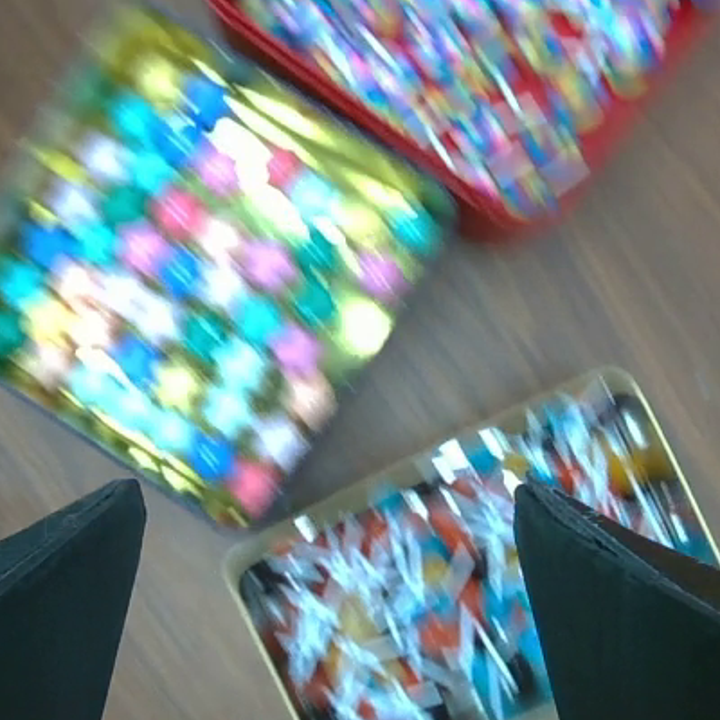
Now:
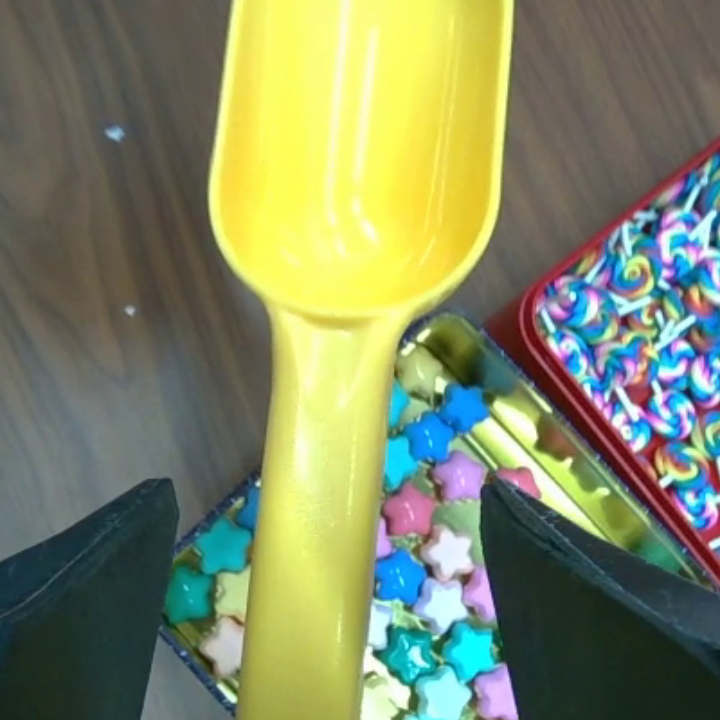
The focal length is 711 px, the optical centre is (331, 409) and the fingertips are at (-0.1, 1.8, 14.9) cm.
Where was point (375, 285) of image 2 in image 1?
out of view
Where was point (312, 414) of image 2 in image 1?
out of view
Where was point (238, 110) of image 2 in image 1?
out of view
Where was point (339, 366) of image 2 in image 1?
out of view
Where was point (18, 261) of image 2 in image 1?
out of view
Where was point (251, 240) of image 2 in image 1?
out of view
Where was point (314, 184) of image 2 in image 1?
out of view
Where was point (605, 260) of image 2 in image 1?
out of view
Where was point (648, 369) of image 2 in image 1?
[395, 4]
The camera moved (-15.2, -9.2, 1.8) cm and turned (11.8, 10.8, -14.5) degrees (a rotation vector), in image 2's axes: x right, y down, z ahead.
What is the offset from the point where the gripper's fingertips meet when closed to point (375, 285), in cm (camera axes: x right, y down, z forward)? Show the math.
Match in image 1: out of view, so can't triangulate
Depth by eye ≈ 15.1 cm
Right of the camera = (x - centre x) × depth / focal length = (375 - 331) × 15.1 / 711 = 0.9 cm
Down from the camera = (y - centre y) × depth / focal length = (285 - 409) × 15.1 / 711 = -2.6 cm
Offset = (right, down, depth) - fingertips = (0.9, -2.6, 15.1) - (-0.1, 1.8, 14.9) = (1.0, -4.4, 0.2) cm
Between the fingers? no
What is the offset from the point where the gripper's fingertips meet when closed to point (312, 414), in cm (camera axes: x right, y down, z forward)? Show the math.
Match in image 1: out of view, so can't triangulate
Depth by eye ≈ 12.9 cm
Right of the camera = (x - centre x) × depth / focal length = (312 - 331) × 12.9 / 711 = -0.3 cm
Down from the camera = (y - centre y) × depth / focal length = (414 - 409) × 12.9 / 711 = 0.1 cm
Offset = (right, down, depth) - fingertips = (-0.3, 0.1, 12.9) - (-0.1, 1.8, 14.9) = (-0.2, -1.7, -2.0) cm
Between the fingers? no
